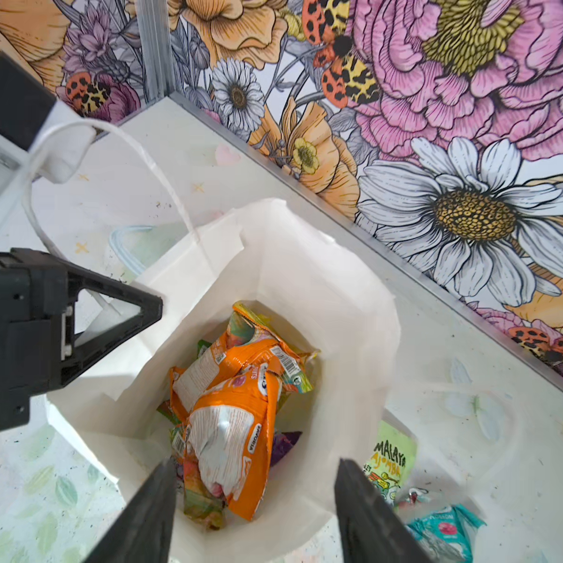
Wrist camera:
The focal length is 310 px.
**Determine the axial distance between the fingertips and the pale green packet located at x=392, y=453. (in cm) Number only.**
21.9

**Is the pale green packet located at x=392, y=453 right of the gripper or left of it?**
right

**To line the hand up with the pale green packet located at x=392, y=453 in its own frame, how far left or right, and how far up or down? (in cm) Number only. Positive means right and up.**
[18.2, -26.8]

